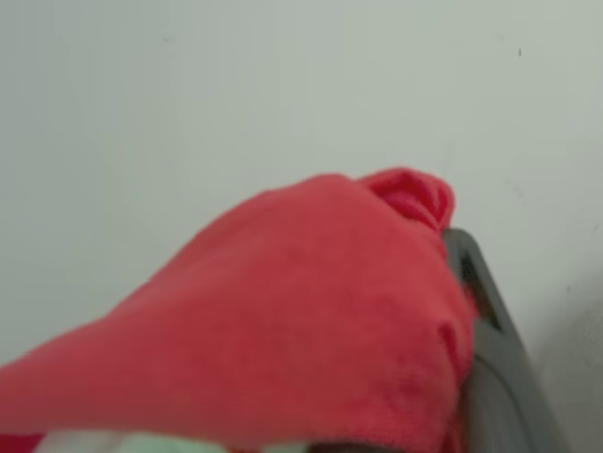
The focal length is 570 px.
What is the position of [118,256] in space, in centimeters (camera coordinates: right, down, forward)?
(-15.5, 2.5, 53.5)

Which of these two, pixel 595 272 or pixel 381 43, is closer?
pixel 381 43

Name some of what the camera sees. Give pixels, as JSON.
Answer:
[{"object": "red cloth", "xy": [302, 316]}]

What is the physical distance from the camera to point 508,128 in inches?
24.55

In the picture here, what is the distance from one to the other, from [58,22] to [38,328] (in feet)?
0.843

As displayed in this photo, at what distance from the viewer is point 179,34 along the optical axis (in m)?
0.478

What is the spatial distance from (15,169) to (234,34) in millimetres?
200

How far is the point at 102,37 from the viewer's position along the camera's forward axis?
0.463m

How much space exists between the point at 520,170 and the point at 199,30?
1.306ft

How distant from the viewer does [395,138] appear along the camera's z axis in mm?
579

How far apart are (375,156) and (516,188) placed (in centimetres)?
20.7

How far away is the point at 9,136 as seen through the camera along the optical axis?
1.547 ft

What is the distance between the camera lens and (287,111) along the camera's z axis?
532 mm

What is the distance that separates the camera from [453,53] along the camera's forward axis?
0.563m

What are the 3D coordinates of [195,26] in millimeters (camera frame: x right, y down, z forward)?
(-85, -164, 479)

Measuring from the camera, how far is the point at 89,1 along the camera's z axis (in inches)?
17.74

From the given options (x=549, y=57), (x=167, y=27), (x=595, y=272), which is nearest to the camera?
(x=167, y=27)
